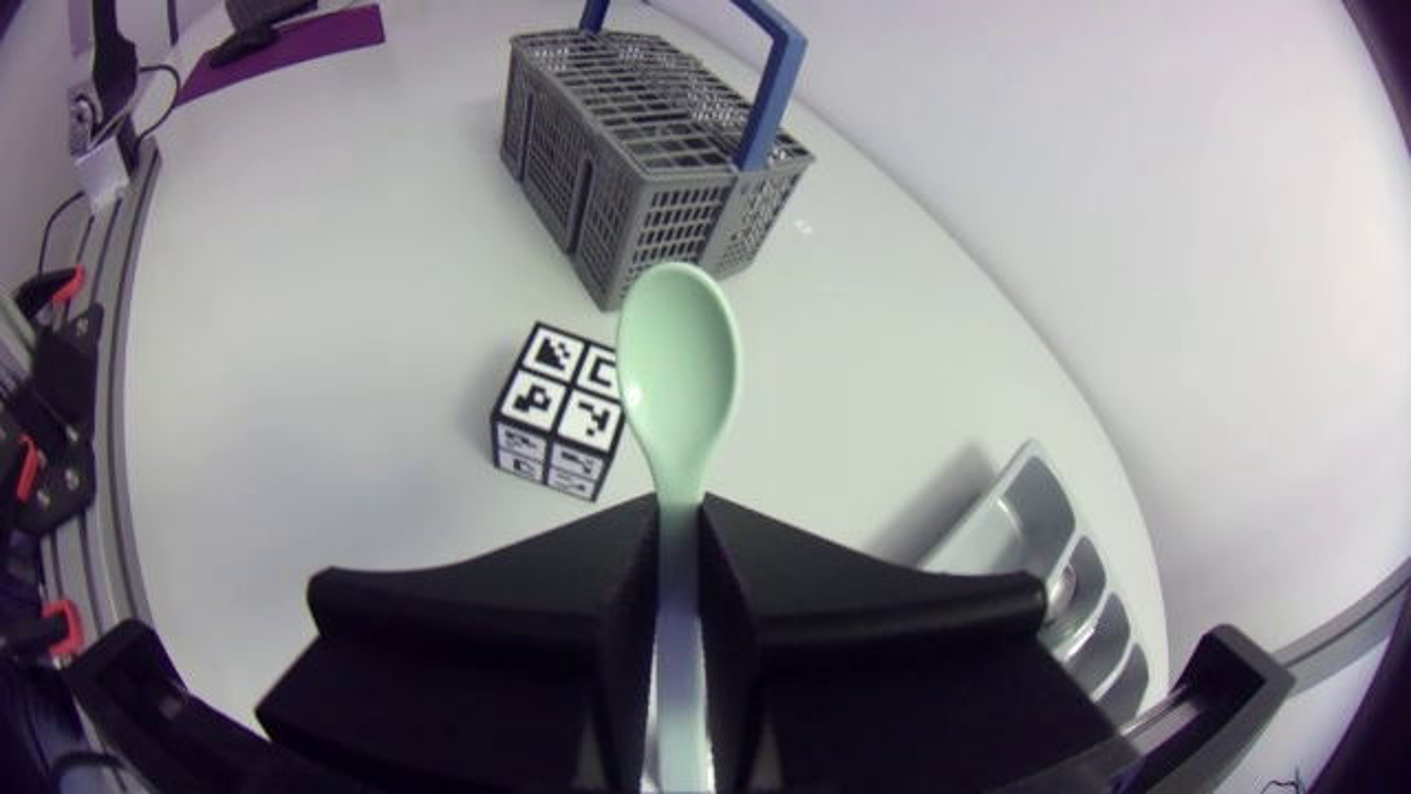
Prompt: If y counts upward from the bottom of the image, does max(y of the cube seen at (x=556, y=417), y of the blue handle) equal the y of the cube seen at (x=556, y=417)?
Response: No

Prompt: Viewing this photo upside down, on which side of the cube seen at (x=556, y=417) does the blue handle appear: left or right?
Response: Left

Prompt: If someone pokes the left side of the blue handle from the camera's perspective, does it slide farther or closer with respect to the cube seen at (x=556, y=417)?
Response: Farther

